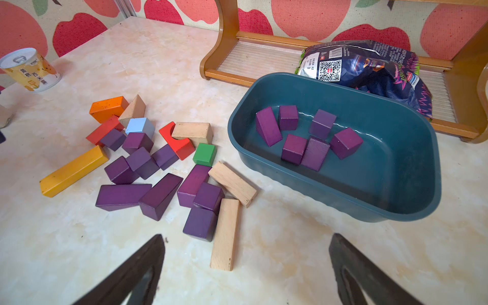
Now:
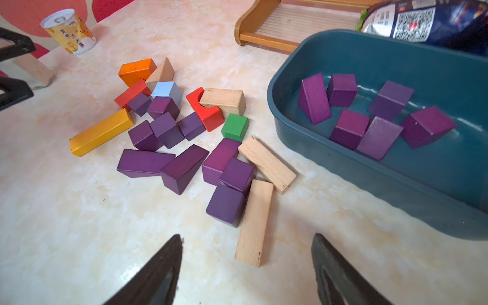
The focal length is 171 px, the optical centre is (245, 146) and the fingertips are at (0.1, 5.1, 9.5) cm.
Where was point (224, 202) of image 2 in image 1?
[198, 221]
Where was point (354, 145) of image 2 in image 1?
[298, 161]
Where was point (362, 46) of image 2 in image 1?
[299, 85]
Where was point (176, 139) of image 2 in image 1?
[151, 170]
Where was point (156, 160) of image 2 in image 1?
[134, 192]
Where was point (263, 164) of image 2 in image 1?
[230, 184]
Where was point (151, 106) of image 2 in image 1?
[125, 142]
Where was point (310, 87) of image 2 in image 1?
[263, 118]
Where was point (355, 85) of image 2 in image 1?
[297, 113]
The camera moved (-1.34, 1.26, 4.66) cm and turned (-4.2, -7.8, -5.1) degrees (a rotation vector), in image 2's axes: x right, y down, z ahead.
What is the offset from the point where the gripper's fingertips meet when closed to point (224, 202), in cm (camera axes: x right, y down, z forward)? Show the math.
Same point in image 1: (198, 221)
Lens distortion: small
With the camera's turn undone = (198, 221) rotated by (4.2, 7.8, 5.1) degrees = (218, 201)
Disparity in x = 218 − 224 = -6 px, too small to triangulate
Depth by eye ≈ 17.0 cm
Right of the camera ≈ -2.0 cm
Down from the camera ≈ 5.1 cm
From the fingertips = (right, down, depth) − fingertips = (-2.0, 5.1, 17.0) − (0.1, 5.1, 9.5) = (-2.1, 0.0, 7.5) cm
Would closing now pinch that exact spot? no
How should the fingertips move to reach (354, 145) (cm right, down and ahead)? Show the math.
Same point in image 1: (298, 161)
Lens distortion: small
With the camera's turn undone = (298, 161) rotated by (4.2, 7.8, 5.1) degrees = (323, 155)
Disparity in x = 323 − 354 = -31 px
Pixels from centre = 323 − 245 = 78 px
Depth = (focal length × move right − pixels from centre × move ahead) / disparity = (171 × (-1.34) − 78 × 4.66) / (-31) = (-229.14 − 363.48) / (-31) = -592.62 / (-31) = 19.1 cm
Right of the camera = (x − centre x) × depth / focal length = (354 − 245) × 19.1 / 171 = 12.2 cm
Down from the camera = (y − centre y) × depth / focal length = (145 − 146) × 19.1 / 171 = -0.1 cm
From the fingertips = (right, down, depth) − fingertips = (12.2, -0.1, 19.1) − (0.1, 5.1, 9.5) = (12.1, -5.2, 9.6) cm
Would closing now pinch that exact spot? no
